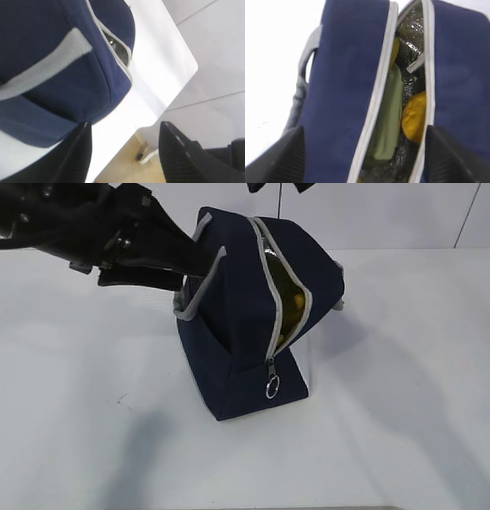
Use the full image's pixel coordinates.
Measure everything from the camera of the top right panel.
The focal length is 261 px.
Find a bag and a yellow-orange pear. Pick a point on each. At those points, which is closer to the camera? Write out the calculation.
Bag: pixel (345, 78), depth ≈ 20.2 cm
Yellow-orange pear: pixel (415, 117), depth ≈ 32.7 cm
Depths: 20.2 < 32.7
Answer: bag
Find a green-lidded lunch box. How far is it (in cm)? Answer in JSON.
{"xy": [388, 116], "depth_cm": 32.9}
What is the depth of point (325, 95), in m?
0.202
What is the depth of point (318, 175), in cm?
19.4
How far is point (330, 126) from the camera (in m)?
0.198
